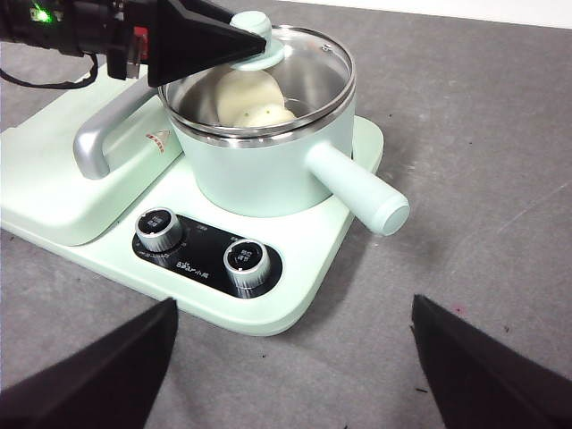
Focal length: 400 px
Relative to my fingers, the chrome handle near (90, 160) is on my left.
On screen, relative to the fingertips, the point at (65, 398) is lower.
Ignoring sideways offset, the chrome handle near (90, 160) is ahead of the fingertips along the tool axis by 223 mm.
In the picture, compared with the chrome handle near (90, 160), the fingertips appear lower.
